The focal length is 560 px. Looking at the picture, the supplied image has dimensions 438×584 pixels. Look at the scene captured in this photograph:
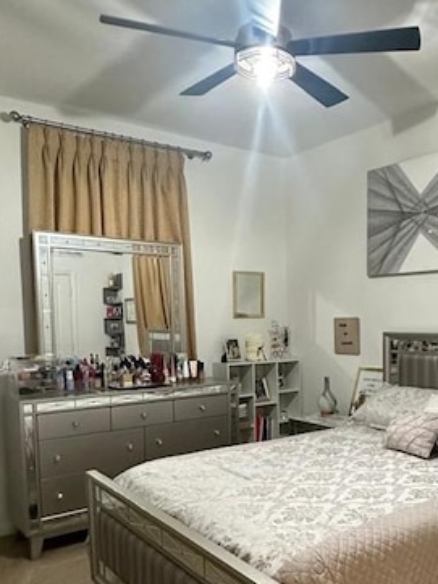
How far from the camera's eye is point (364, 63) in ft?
10.9

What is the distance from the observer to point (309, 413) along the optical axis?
4.74 metres

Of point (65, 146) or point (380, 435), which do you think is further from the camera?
point (65, 146)

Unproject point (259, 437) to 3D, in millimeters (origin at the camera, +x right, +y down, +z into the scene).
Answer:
(353, 1220, 4527)

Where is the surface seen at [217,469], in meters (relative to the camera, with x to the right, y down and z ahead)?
(0.00, 0.83, 2.54)

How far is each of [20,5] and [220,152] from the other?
6.90 ft

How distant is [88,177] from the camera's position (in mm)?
4262

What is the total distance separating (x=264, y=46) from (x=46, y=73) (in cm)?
166

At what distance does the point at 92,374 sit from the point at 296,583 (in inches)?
104

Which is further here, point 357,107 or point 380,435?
point 357,107

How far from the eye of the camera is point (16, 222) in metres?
4.09

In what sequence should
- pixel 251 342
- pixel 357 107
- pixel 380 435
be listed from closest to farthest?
1. pixel 380 435
2. pixel 357 107
3. pixel 251 342

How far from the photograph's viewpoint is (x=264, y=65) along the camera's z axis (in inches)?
106

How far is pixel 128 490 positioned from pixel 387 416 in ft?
5.31

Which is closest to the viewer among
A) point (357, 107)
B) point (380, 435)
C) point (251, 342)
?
point (380, 435)

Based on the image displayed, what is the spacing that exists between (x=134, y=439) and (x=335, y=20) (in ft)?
8.80

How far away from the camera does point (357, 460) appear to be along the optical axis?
2637 mm

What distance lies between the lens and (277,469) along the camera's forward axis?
8.25 ft

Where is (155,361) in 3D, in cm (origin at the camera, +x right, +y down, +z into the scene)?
(-42, 53, 414)

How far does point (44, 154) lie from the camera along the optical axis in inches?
162

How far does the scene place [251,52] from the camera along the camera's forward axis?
260 cm

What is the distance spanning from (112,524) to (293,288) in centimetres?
304

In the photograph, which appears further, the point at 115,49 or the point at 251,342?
the point at 251,342
